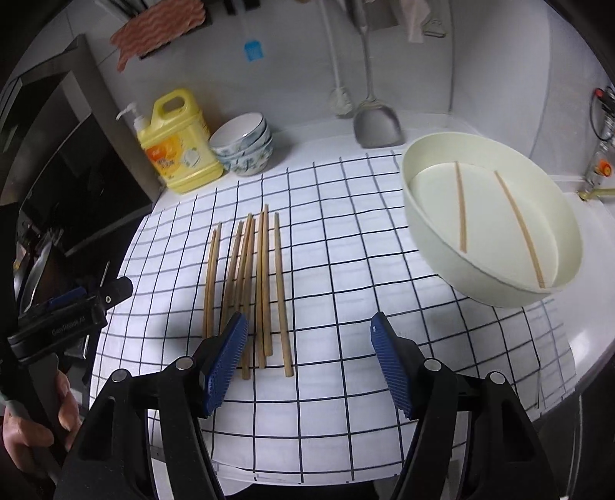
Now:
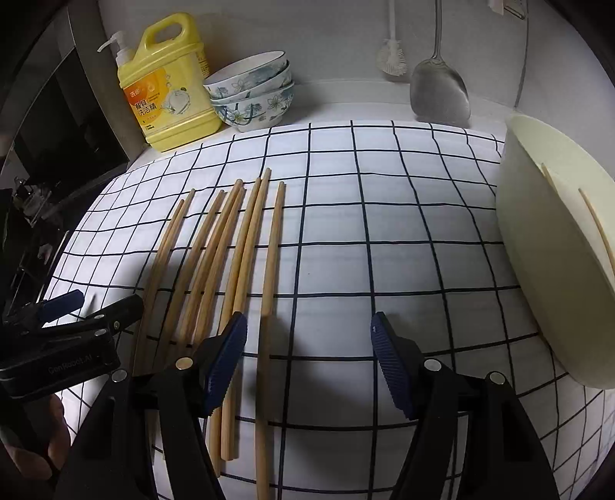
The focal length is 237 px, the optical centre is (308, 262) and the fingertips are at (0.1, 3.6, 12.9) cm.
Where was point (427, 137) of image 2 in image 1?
[364, 165]
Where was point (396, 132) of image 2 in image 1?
[343, 166]
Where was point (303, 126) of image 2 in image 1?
[283, 171]
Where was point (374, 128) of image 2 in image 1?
[328, 166]
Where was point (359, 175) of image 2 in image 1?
[320, 201]
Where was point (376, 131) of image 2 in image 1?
[330, 168]
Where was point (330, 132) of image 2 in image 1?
[301, 173]
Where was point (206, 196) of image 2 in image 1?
[230, 226]
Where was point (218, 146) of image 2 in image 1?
[229, 190]
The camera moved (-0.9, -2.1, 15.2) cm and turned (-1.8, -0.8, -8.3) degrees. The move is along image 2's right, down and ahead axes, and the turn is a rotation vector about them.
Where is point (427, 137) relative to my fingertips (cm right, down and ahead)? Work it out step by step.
Same point in image 1: (364, 165)
Lens distortion: too large to triangulate
Estimated depth ≈ 21.5 cm
Right of the camera ≈ 13.3 cm
Down from the camera ≈ -14.0 cm
From the fingertips = (right, down, depth) - fingertips = (13.3, -14.0, 21.5) - (0.1, 3.6, 12.9) = (13.2, -17.6, 8.6) cm
Between the fingers? no
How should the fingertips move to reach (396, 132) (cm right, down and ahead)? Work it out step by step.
Same point in image 1: (343, 166)
Lens distortion: too large to triangulate
Estimated depth ≈ 22.0 cm
Right of the camera ≈ 9.7 cm
Down from the camera ≈ -14.3 cm
From the fingertips = (right, down, depth) - fingertips = (9.7, -14.3, 22.0) - (0.1, 3.6, 12.9) = (9.6, -17.9, 9.1) cm
Between the fingers? no
